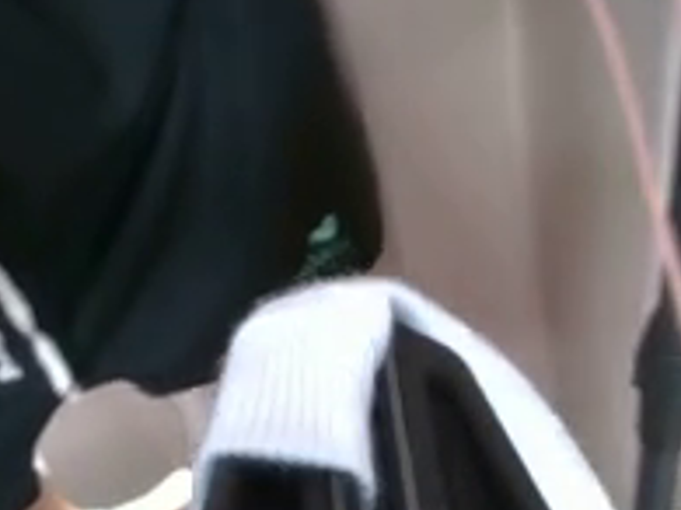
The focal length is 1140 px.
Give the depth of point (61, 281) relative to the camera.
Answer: 63.9 cm.
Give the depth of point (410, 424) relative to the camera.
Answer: 10.9 cm.
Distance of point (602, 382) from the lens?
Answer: 107.2 cm.
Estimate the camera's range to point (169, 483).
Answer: 146.9 cm.
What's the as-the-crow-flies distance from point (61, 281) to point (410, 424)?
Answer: 55.5 cm.
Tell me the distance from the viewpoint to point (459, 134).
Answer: 88.3 cm.
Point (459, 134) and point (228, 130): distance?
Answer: 26.8 cm.
